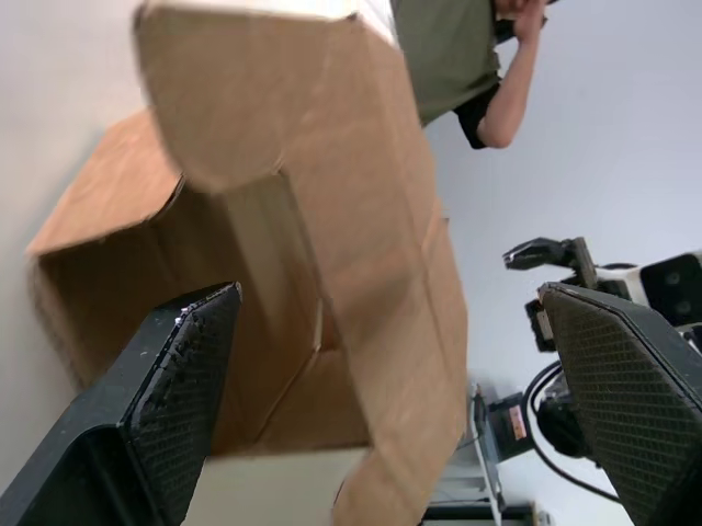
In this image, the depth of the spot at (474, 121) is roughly 0.98 m.
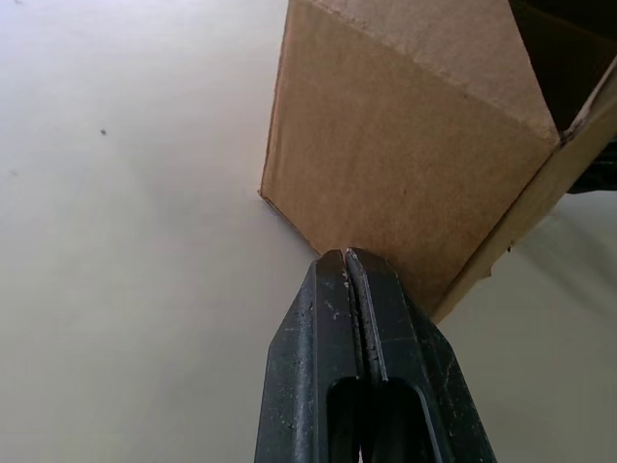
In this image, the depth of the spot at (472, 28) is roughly 0.07 m.
